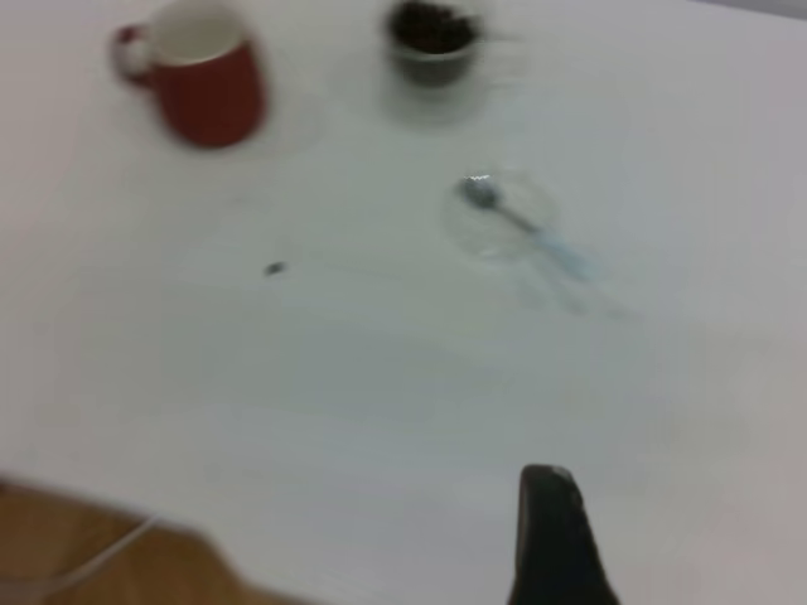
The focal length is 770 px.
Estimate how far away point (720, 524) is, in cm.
47.0
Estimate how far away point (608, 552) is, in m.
0.461
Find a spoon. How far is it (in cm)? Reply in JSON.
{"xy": [481, 189], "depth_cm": 60.1}
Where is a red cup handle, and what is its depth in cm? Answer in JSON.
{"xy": [127, 34], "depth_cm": 62.4}
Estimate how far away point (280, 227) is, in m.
0.584
